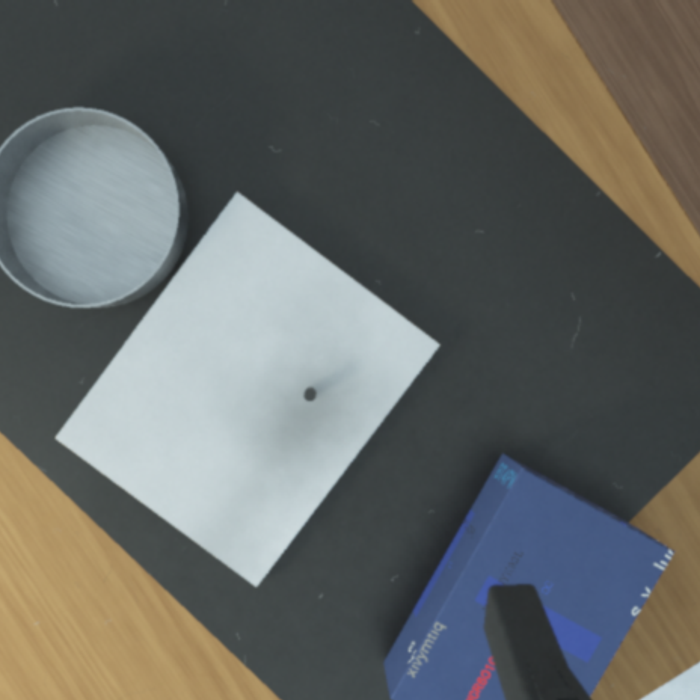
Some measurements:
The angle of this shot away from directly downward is 3°.
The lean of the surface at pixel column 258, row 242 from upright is 90°.
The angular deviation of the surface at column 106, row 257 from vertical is 90°.
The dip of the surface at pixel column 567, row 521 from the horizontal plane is 0°.
